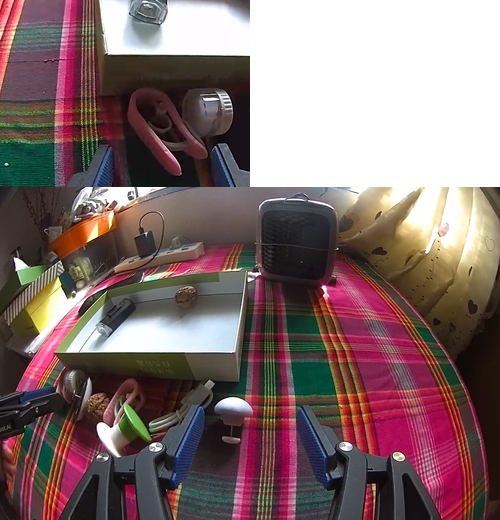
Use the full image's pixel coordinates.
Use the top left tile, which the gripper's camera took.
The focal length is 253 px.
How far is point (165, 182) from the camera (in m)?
0.126
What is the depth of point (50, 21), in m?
0.172
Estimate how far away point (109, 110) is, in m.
0.143
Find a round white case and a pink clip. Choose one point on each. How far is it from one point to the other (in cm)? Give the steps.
Round white case: at (209, 111), depth ≈ 12.7 cm
Pink clip: at (162, 132), depth ≈ 13.0 cm
Offset in the image plane ≈ 2.6 cm
Depth offset = 13.0 - 12.7 = 0.3 cm
Straight-line distance = √(offset in the image plane² + depth offset²) = √(2.6² + 0.3²) = 2.6 cm
